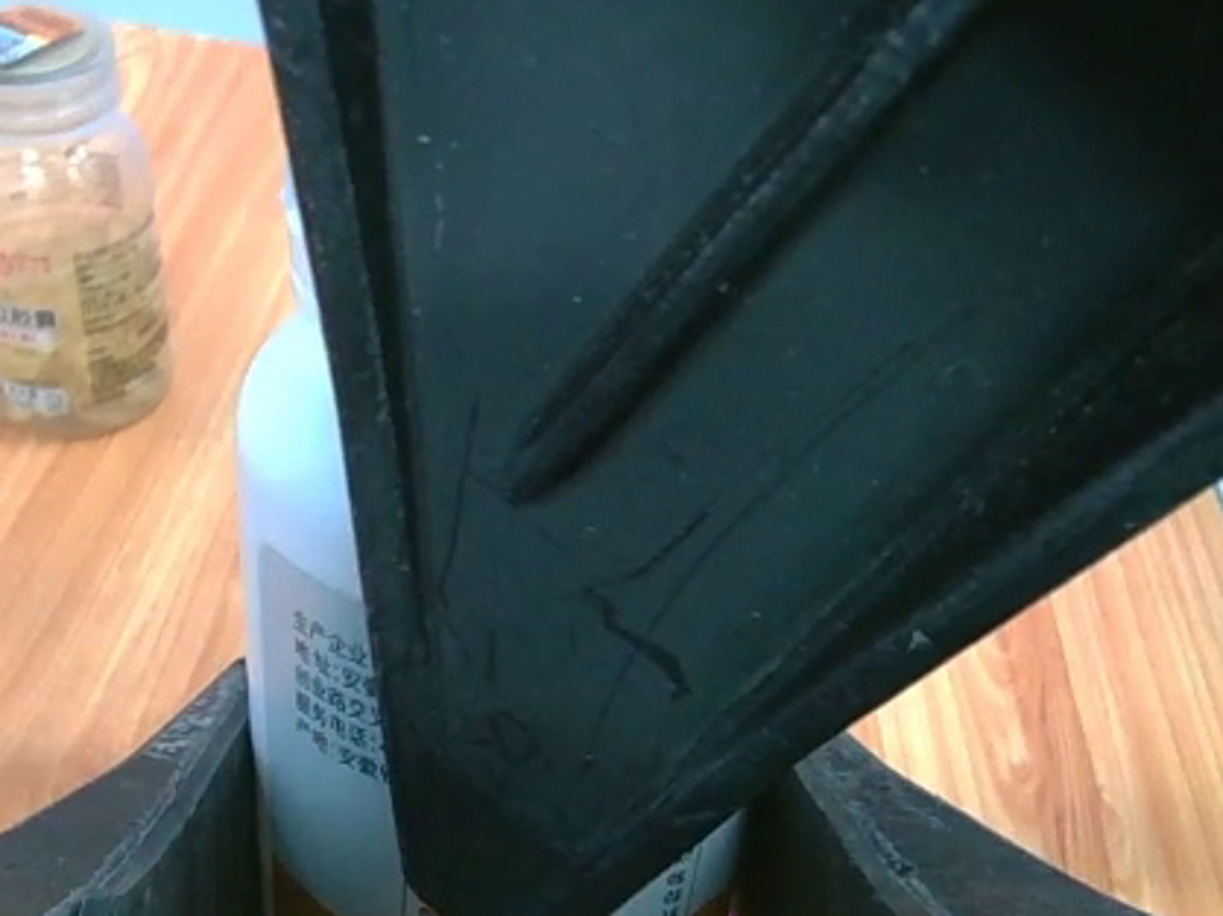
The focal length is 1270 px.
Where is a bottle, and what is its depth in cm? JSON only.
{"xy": [42, 182], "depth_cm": 28.0}
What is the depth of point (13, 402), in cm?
31.5
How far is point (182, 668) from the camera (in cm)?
27.9
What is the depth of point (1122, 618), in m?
0.321
